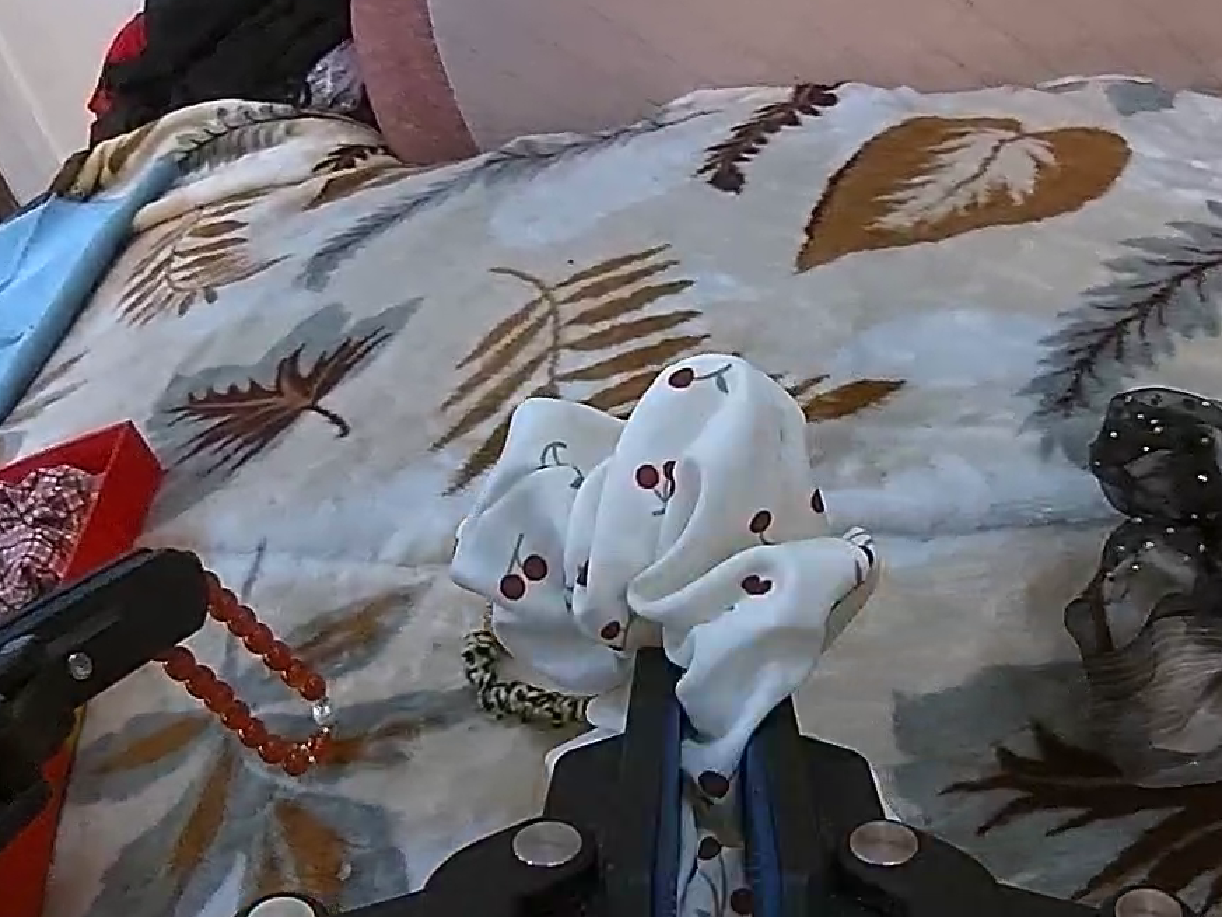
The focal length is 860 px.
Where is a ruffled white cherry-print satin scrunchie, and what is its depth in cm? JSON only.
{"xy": [675, 529], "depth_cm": 10.8}
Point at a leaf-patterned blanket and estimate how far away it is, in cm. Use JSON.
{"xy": [371, 333], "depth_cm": 36.3}
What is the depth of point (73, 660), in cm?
12.2
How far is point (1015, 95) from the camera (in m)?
0.40
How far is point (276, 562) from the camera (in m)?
0.27
